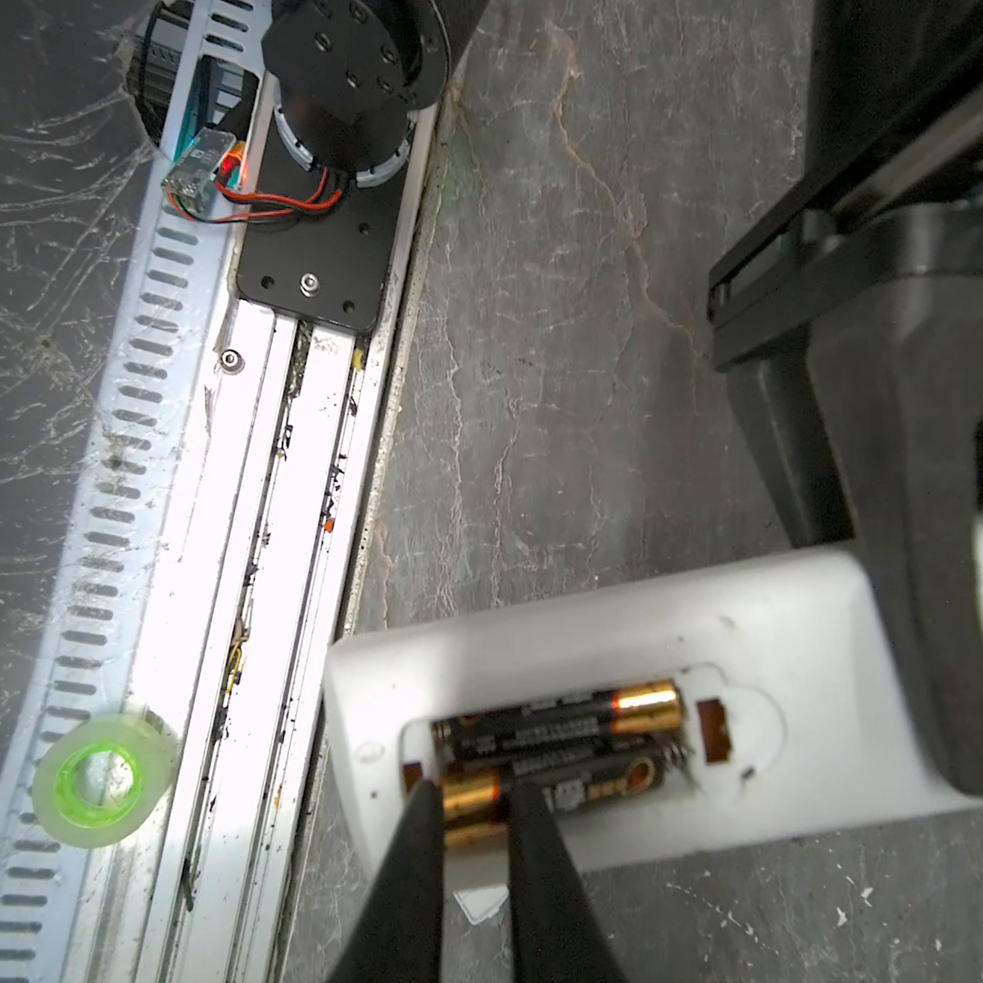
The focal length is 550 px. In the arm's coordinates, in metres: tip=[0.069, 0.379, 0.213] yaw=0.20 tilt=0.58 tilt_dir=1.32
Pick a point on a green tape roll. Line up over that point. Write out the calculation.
Green tape roll: at (106, 772)
Going straight down, the gripper lands at: (366, 615)
Error right in the image ≈ -0.116 m
Error up in the image ≈ -0.061 m
Image right, in the arm's axes = (cos(yaw), sin(yaw)) = (cos(0.20), sin(0.20)) = (0.980, 0.199)
Image up, in the arm's axes = (-sin(yaw), cos(yaw)) = (-0.199, 0.980)
Move = error right * image right + error up * image up = -0.116 * (0.980, 0.199) + (-0.061) * (-0.199, 0.980) = (-0.102, -0.083) m
New position = tip + move = (0.069, 0.379) + (-0.102, -0.083) = (-0.033, 0.296) m
Length of the move = sqrt((-0.102)^2 + (-0.083)^2) = 0.132 m
Lined up already (within 0.02 m)? 0.132 >= 0.02, so no
